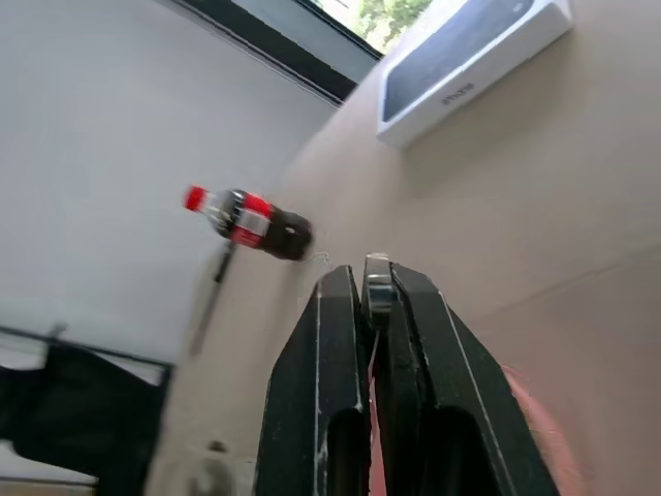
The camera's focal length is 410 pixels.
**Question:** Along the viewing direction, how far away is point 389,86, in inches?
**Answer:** 16.7 inches

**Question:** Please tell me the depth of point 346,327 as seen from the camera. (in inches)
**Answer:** 2.7 inches

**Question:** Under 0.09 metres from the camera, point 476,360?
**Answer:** yep

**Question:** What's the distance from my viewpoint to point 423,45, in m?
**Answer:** 0.397 metres

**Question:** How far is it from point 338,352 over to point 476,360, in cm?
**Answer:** 2.1 centimetres

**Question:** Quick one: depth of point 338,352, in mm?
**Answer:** 64 millimetres

